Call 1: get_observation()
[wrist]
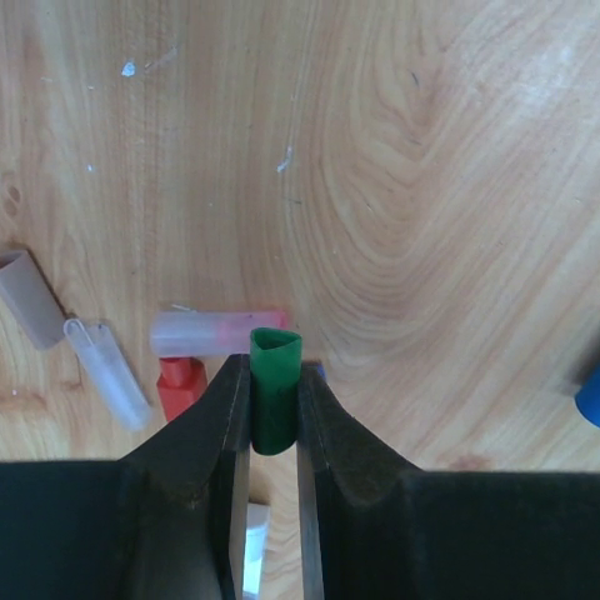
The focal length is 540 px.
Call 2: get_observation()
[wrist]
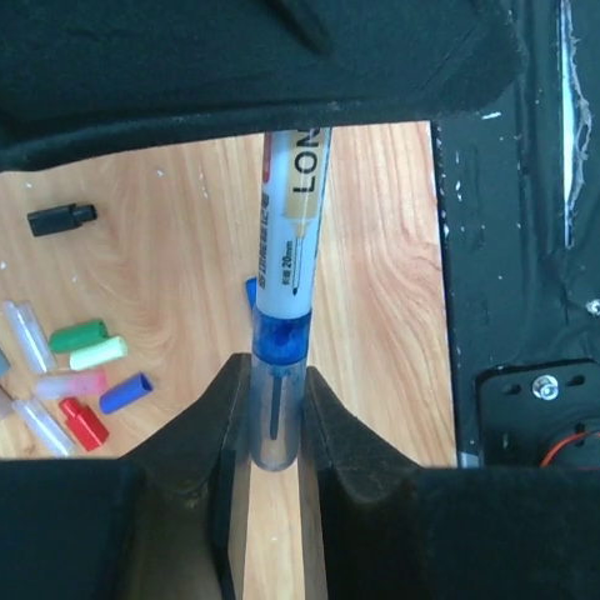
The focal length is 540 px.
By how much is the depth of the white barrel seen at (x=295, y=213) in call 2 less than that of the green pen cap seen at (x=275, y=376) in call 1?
0.03 meters
